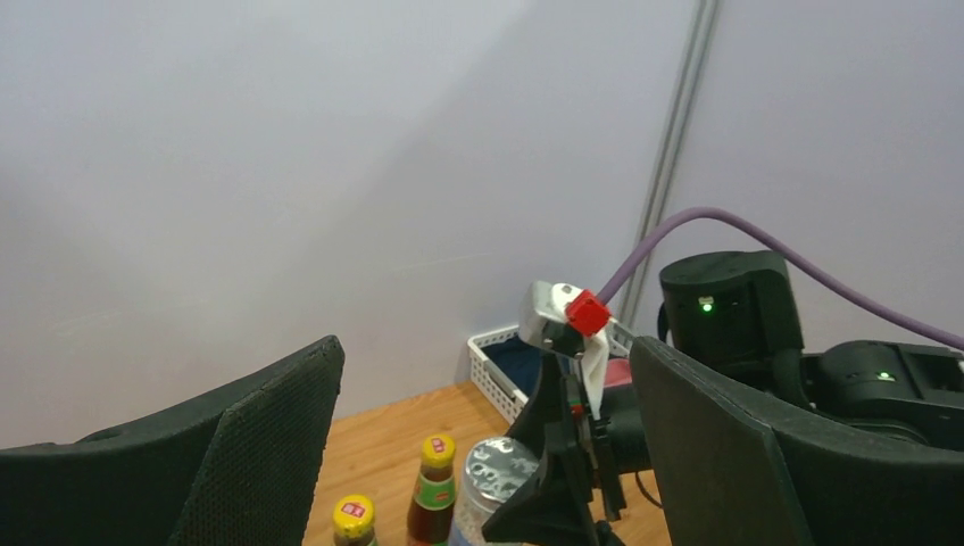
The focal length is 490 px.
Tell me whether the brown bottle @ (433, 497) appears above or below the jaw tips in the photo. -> The brown bottle @ (433, 497) appears below the jaw tips in the photo.
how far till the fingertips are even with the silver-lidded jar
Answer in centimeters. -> That'd be 4.0 centimetres.
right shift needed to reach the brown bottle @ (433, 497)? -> no
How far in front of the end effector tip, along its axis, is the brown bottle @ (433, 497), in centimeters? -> Close to 5.6 centimetres.
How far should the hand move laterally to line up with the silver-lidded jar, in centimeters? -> 0.7 centimetres to the right or so.
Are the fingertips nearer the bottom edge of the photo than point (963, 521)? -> No.
